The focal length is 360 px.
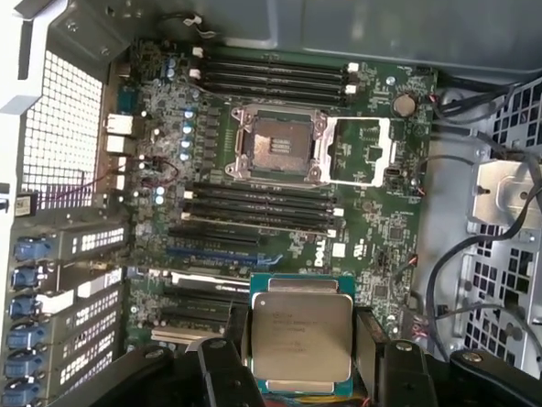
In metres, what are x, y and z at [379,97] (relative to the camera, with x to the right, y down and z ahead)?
(0.105, -0.102, 0.350)

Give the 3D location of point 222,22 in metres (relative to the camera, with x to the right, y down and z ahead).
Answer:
(-0.042, -0.156, 0.313)

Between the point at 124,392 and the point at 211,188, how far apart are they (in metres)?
0.275

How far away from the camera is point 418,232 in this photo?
36.7 centimetres

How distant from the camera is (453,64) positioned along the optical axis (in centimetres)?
33.9

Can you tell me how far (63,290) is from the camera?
266mm

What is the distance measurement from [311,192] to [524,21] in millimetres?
208

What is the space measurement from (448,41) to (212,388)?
1.052ft

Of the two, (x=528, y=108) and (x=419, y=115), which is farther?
(x=419, y=115)

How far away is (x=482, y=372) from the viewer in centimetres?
9.6

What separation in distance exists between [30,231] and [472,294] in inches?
15.25

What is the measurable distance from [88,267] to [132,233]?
0.072 metres

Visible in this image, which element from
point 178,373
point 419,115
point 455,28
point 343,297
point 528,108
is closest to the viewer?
point 178,373

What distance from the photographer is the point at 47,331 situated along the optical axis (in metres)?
0.256

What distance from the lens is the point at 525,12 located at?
24.0 cm

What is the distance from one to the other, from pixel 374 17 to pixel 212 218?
8.70 inches

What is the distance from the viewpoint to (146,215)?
36.2 cm

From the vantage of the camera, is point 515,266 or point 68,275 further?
point 515,266

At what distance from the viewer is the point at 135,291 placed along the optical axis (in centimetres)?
36.6

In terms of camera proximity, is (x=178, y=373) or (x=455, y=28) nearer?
(x=178, y=373)

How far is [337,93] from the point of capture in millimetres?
347

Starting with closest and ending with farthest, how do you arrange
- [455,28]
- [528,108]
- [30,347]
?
[30,347] < [455,28] < [528,108]

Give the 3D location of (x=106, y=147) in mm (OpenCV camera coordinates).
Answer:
(-151, -52, 332)
